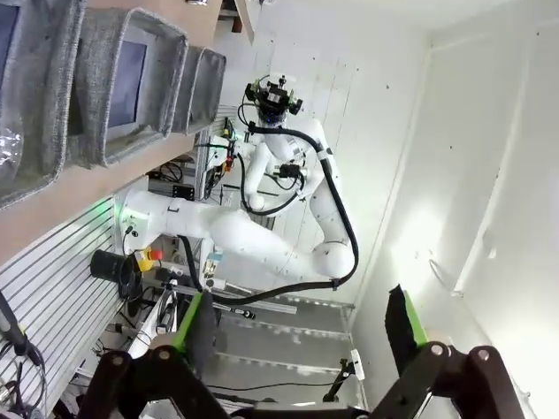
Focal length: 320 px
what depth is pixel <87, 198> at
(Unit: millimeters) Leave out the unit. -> 475
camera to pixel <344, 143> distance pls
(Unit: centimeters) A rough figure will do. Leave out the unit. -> 355
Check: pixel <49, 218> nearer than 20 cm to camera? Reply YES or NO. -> NO.
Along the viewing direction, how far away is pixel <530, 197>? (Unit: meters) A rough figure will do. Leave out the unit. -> 1.48
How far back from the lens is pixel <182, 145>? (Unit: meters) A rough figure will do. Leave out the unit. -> 0.95
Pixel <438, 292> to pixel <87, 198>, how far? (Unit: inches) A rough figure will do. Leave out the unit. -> 101
